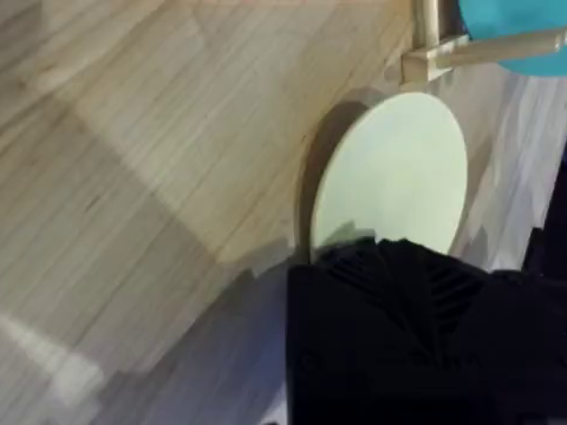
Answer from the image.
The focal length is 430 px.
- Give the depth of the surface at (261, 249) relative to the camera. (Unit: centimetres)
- around 16.4 cm
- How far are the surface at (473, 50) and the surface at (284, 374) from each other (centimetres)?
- around 19.4 cm
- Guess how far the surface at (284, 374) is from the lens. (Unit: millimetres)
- around 185 mm
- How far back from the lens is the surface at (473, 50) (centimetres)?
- around 23.5 cm
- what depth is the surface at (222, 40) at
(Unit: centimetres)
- around 13.8 cm
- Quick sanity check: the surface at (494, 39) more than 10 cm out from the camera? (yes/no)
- yes
